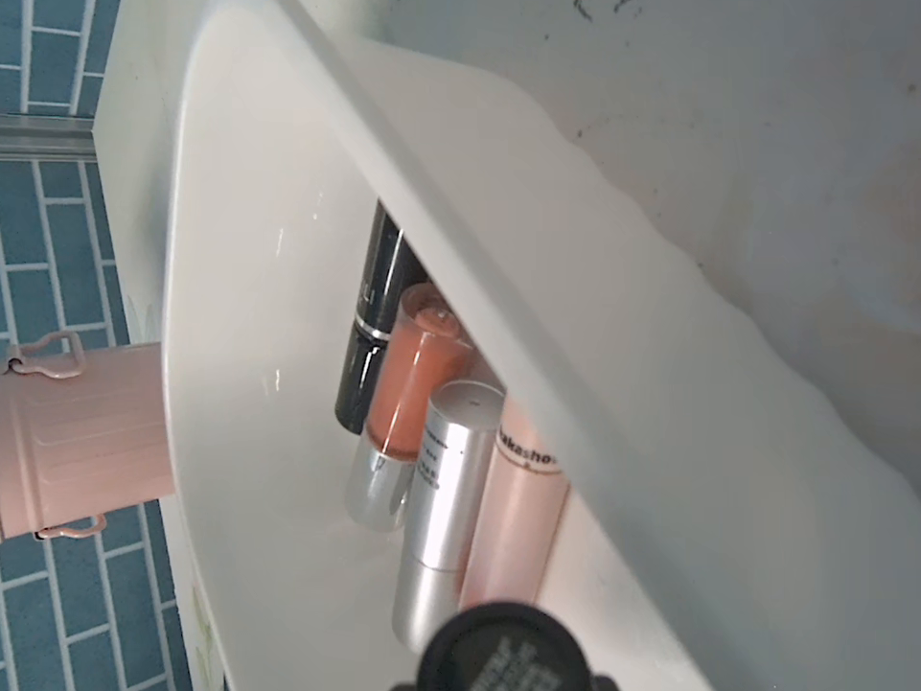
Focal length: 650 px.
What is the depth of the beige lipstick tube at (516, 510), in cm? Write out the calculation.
Actual span ≈ 1.8 cm
Edges: (482, 502), (558, 520)
Apparent span = sqrt((558 - 482)^2 + (520 - 502)^2) = 78 px
Depth = focal length * actual span / apparent span = 650 * 1.8 / 78 = 15.0 cm
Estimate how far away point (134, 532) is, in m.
0.664
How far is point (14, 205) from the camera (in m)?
0.653
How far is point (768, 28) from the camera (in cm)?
10.8
